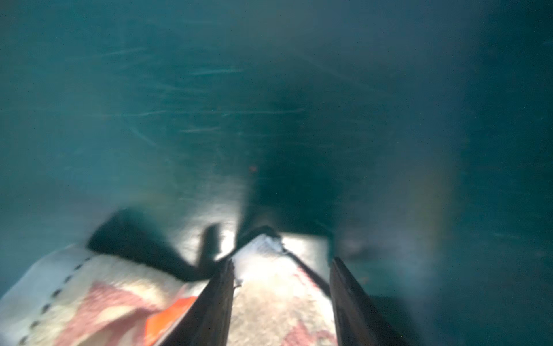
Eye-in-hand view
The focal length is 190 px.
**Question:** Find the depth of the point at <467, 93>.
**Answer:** Approx. 76 millimetres

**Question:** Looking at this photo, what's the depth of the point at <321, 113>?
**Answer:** Approx. 81 millimetres

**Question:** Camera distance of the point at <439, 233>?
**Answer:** Approx. 91 millimetres

